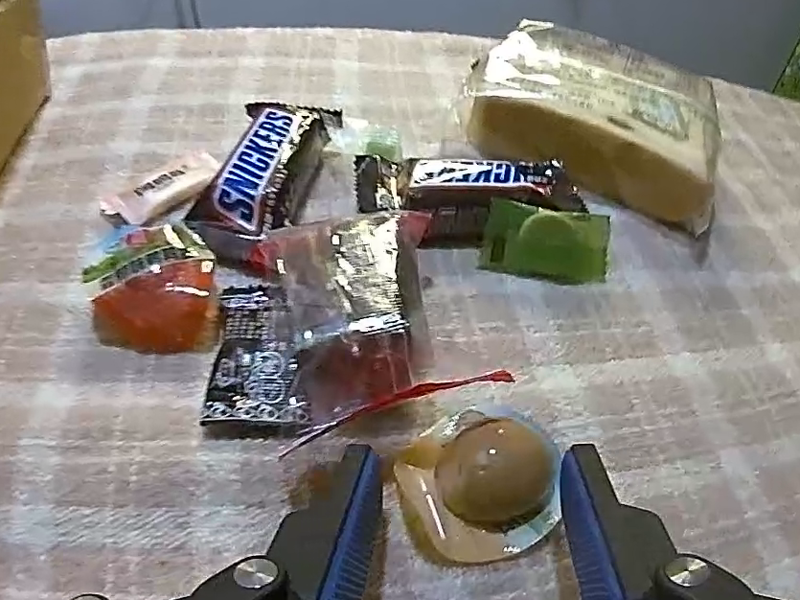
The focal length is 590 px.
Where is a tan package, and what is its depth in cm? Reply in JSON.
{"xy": [634, 132], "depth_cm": 23.2}
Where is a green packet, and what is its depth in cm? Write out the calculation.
Position in the image: (528, 241)
Endpoints: (483, 233), (608, 251)
Size in pixels = sqrt((608 - 483)^2 + (251 - 233)^2) = 126 px
True size: about 4.5 cm
Depth = focal length * true size / size in pixels = 590 * 4.5 / 126 = 21.1 cm
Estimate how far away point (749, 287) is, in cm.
22.9
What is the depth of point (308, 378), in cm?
13.3
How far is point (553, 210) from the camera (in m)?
0.20
